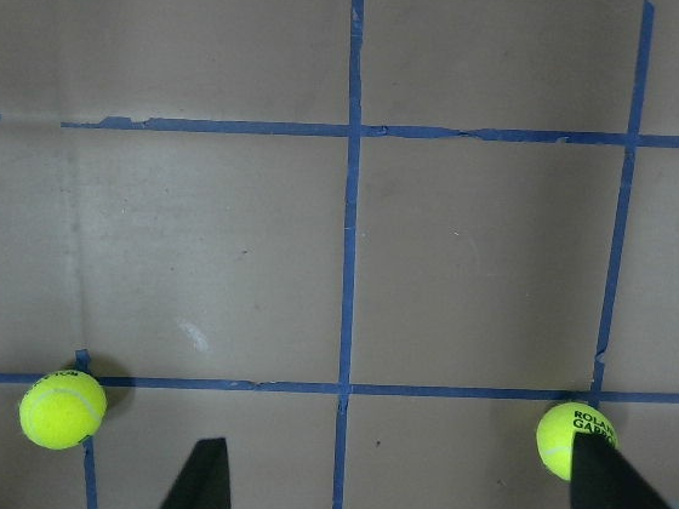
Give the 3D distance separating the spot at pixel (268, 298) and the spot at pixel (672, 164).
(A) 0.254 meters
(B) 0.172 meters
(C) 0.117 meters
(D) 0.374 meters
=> (D) 0.374 meters
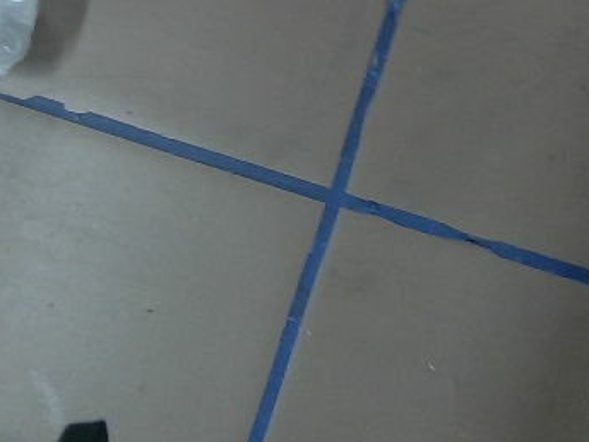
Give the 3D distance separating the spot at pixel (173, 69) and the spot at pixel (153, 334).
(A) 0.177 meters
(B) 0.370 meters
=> (A) 0.177 meters
